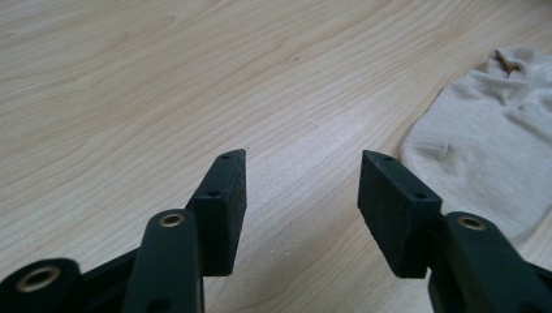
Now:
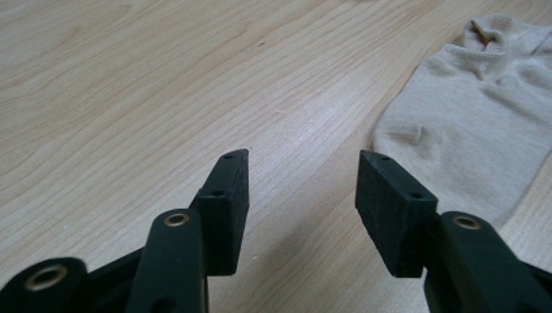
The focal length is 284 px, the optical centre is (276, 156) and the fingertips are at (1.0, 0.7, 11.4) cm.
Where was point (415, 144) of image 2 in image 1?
[441, 159]
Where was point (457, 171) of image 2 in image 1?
[481, 187]
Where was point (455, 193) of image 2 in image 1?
[478, 208]
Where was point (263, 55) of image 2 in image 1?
[298, 69]
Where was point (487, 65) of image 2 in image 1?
[510, 92]
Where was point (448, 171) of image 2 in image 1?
[472, 187]
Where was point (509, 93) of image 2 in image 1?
[532, 119]
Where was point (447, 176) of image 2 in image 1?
[471, 191]
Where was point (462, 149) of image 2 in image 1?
[487, 167]
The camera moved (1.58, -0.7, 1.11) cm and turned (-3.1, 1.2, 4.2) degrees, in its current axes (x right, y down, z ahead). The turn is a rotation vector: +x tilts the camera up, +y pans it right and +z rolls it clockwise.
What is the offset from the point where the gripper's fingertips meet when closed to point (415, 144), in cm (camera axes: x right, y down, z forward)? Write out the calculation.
In image 1: (441, 159)
Lens distortion: small
With the camera's turn undone = (441, 159) rotated by (3.1, -1.2, -4.2) degrees = (433, 132)
Parallax in x = 433 - 415 = 18 px
Pixels from centre = 433 - 276 = 157 px
Depth = (focal length * move right - pixels from centre * move ahead) / parallax = (284 * 1.58 - 157 * 1.11) / 18 = (448.72 - 174.27) / 18 = 274.45 / 18 = 15.2 cm
Right of the camera = (x - centre x) * depth / focal length = (415 - 276) * 15.2 / 284 = 7.4 cm
Down from the camera = (y - centre y) * depth / focal length = (144 - 156) * 15.2 / 284 = -0.6 cm
From the fingertips = (right, down, depth) - fingertips = (7.4, -0.6, 15.2) - (1.0, 0.7, 11.4) = (6.4, -1.3, 3.8) cm
Between the fingers? no
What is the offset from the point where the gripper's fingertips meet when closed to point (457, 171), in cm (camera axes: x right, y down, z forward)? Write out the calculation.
In image 1: (481, 187)
Lens distortion: small
With the camera's turn undone = (481, 187) rotated by (3.1, -1.2, -4.2) degrees = (473, 157)
Parallax in x = 473 - 457 = 16 px
Pixels from centre = 473 - 276 = 197 px
Depth = (focal length * move right - pixels from centre * move ahead) / parallax = (284 * 1.58 - 197 * 1.11) / 16 = (448.72 - 218.67) / 16 = 230.05 / 16 = 14.4 cm
Right of the camera = (x - centre x) * depth / focal length = (457 - 276) * 14.4 / 284 = 9.2 cm
Down from the camera = (y - centre y) * depth / focal length = (171 - 156) * 14.4 / 284 = 0.8 cm
From the fingertips = (right, down, depth) - fingertips = (9.2, 0.8, 14.4) - (1.0, 0.7, 11.4) = (8.2, 0.1, 3.0) cm
Between the fingers? no
